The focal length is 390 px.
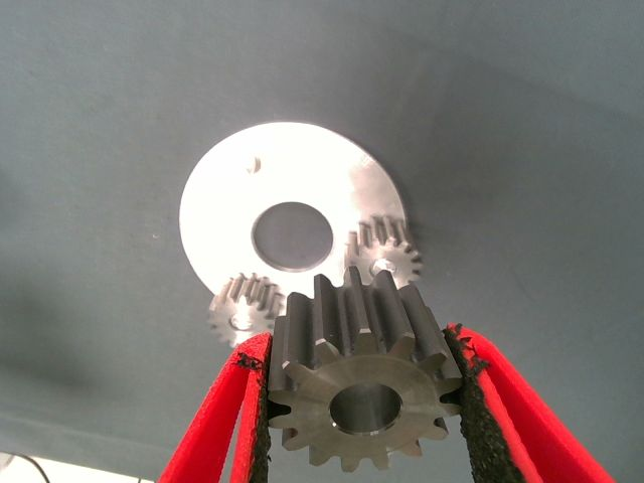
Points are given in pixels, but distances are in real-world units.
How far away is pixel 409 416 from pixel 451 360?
0.015 metres

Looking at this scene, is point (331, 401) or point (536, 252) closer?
point (331, 401)

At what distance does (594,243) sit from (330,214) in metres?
0.166

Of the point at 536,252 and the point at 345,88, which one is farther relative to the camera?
the point at 536,252

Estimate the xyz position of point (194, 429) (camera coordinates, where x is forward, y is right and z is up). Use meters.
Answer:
(0.065, -0.023, -0.033)

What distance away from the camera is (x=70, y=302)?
0.278 m

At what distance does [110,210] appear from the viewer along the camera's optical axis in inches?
9.55

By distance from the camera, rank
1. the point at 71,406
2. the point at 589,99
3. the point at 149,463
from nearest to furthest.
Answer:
1. the point at 589,99
2. the point at 71,406
3. the point at 149,463

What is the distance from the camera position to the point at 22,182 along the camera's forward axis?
0.239 m

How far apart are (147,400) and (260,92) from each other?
0.903 ft

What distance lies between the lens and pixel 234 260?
240 mm

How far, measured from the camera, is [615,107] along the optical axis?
20.0 cm

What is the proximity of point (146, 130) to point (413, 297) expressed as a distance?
0.190 meters

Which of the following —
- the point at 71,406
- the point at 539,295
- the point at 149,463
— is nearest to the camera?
the point at 539,295

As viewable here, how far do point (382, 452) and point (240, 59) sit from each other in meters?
0.187

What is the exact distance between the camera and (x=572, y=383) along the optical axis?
11.76 inches

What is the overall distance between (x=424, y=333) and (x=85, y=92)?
0.734 ft

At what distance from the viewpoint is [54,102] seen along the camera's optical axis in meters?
0.214

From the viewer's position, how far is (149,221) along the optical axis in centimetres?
24.3

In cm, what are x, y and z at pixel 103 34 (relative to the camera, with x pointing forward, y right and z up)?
(19.6, -11.5, 10.4)

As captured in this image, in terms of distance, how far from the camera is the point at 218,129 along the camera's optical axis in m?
0.214

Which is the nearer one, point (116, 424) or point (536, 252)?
point (536, 252)

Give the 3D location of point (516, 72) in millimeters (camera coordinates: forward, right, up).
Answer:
(196, 96, 84)
